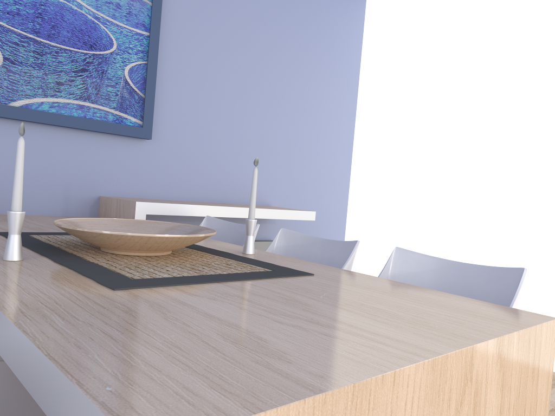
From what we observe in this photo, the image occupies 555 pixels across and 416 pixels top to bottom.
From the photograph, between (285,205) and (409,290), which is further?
(285,205)

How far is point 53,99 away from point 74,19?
1.42ft

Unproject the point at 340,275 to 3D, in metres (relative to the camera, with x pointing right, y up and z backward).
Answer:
(0.18, -0.20, -1.40)

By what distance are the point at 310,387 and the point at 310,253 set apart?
57.7 inches

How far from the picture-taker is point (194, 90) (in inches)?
121

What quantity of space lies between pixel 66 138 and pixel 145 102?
484 millimetres

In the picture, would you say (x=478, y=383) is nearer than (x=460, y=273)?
Yes

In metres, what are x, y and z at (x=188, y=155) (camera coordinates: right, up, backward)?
(-0.57, 0.34, -3.09)

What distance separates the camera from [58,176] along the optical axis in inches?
101

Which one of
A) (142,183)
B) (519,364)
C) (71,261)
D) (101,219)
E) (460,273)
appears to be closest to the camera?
(519,364)

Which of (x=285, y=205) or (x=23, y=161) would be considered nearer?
(x=23, y=161)

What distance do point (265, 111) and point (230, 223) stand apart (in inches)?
50.4

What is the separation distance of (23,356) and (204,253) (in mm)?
965

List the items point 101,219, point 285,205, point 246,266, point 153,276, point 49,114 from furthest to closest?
point 285,205, point 49,114, point 101,219, point 246,266, point 153,276

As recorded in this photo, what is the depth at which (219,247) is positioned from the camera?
1815 mm

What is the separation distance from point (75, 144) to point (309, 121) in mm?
1822

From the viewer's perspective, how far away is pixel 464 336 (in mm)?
855

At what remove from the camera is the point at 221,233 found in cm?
249

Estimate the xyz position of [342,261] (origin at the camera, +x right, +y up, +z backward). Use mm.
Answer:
(253, -207, -1865)

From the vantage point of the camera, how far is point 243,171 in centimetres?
339

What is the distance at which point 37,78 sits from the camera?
240 centimetres

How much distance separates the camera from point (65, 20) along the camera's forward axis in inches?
97.0

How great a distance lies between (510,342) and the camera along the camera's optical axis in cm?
90
